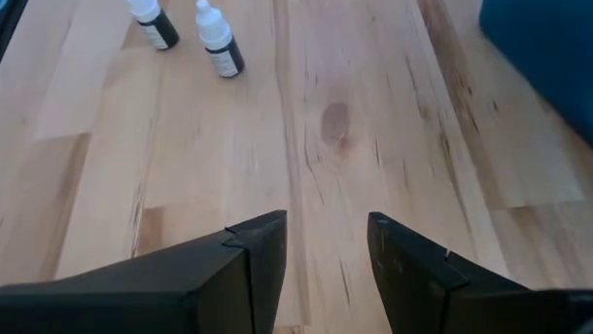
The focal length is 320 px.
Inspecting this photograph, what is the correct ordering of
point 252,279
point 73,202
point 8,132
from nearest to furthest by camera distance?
point 252,279
point 73,202
point 8,132

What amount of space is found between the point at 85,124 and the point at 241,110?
10.4 centimetres

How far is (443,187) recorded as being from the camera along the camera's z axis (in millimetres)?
150

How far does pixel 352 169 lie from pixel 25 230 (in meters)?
0.18

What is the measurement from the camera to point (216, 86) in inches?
7.93

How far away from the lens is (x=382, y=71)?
7.34 inches

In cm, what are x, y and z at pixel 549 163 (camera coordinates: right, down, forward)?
(12.0, -0.2, 14.7)

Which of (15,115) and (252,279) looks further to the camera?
(15,115)

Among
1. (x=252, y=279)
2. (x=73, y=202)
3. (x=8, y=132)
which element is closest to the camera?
(x=252, y=279)

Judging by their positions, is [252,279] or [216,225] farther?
[216,225]

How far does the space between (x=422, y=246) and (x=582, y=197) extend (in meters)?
0.12

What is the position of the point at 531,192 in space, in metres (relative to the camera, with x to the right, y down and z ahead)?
(0.108, 0.012, 0.142)

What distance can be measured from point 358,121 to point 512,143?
0.08 metres

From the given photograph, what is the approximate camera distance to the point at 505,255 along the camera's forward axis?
0.435 ft

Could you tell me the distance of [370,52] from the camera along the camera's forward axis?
0.19 meters

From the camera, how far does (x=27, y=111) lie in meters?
0.22

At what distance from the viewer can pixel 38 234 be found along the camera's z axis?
0.17 metres

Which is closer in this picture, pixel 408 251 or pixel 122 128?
pixel 408 251

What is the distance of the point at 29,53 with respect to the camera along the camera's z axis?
24.5cm

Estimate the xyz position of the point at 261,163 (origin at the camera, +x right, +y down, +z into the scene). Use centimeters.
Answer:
(-1.9, -0.2, 17.1)

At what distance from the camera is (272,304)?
81 mm
